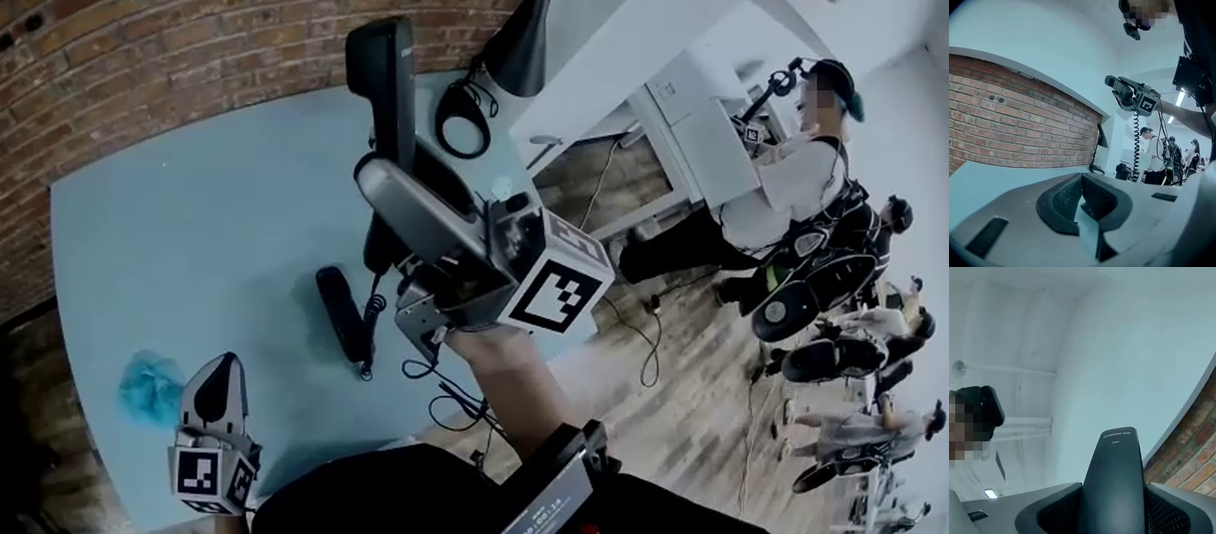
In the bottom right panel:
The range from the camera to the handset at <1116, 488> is 8.0 cm.
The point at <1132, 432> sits 12.2 cm from the camera.
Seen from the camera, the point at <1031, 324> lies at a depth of 147.8 cm.
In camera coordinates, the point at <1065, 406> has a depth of 129.9 cm.
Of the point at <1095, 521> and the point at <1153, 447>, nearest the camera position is the point at <1095, 521>.
